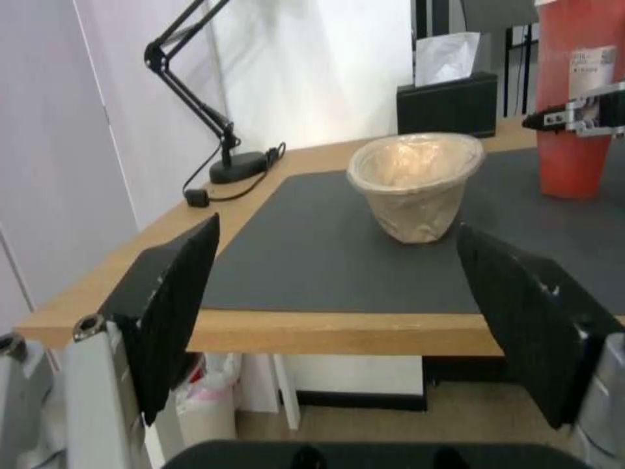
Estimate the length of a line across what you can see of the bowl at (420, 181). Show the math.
Physical size ~ 13.6 cm
Edge pixels: (358, 150), (461, 201)
Size in the image = sqrt((461 - 358)**2 + (201 - 150)**2) = 115 px
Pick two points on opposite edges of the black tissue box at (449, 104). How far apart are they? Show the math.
Physical size ~ 19.7 cm
Edge pixels: (396, 104), (496, 104)
Size in the image = 496 - 396 = 100 px
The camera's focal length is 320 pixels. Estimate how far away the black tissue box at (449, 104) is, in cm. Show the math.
Depth = focal length * physical size / size in the image = 320 * 19.7 / 100 = 63.0 cm
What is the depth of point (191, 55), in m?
0.890
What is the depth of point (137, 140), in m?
1.014
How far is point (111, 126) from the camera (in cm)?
102.1
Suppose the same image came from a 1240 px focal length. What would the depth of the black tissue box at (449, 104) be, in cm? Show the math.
Depth = focal length * physical size / size in the image = 1240 * 19.7 / 100 = 244.3 cm
